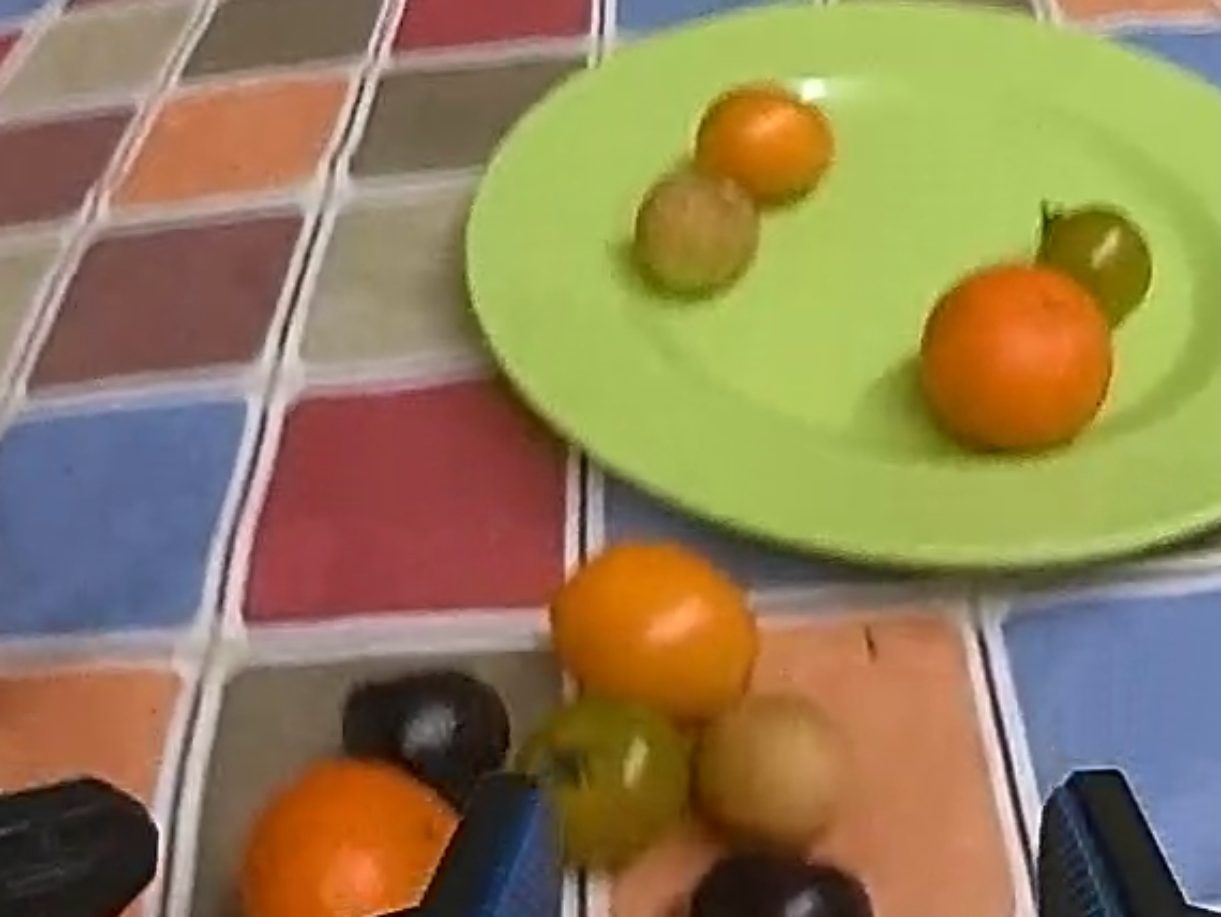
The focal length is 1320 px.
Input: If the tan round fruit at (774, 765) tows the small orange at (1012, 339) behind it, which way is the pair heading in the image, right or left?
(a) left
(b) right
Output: a
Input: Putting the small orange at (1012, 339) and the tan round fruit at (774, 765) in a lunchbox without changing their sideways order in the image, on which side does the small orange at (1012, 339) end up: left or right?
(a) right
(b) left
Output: a
